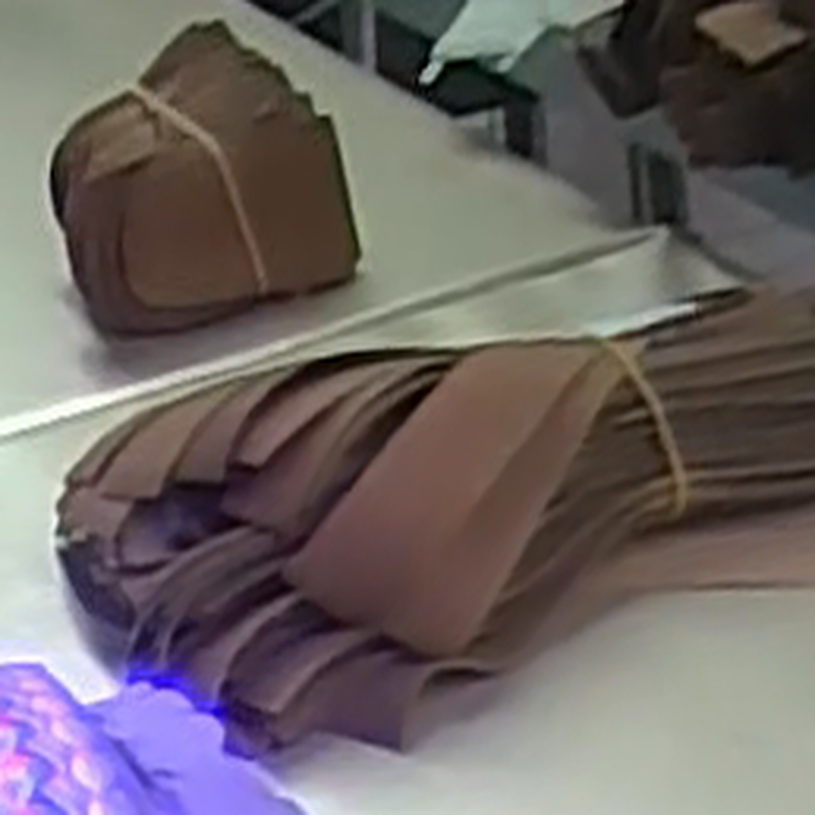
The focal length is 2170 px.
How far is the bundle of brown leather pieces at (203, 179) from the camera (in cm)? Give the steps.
Endpoints: (50, 207), (335, 125)
Physical size: about 7.8 cm
Size in the image = sqrt((335 - 50)^2 + (207 - 125)^2) = 297 px
Depth = focal length * physical size / size in the image = 2170 * 7.8 / 297 = 57.0 cm
